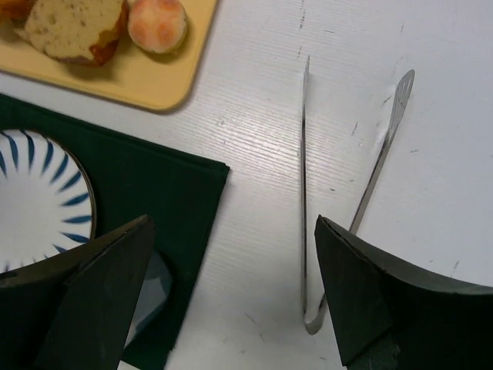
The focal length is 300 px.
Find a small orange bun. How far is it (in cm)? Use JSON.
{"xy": [156, 21], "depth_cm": 31.0}
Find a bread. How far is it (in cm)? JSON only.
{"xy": [74, 31], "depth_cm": 30.9}
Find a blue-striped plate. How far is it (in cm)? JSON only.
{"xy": [47, 200], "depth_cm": 34.1}
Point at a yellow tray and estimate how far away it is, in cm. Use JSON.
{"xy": [155, 82], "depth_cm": 34.5}
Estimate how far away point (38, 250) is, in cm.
33.9
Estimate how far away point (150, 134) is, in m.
0.344
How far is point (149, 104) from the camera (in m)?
0.339
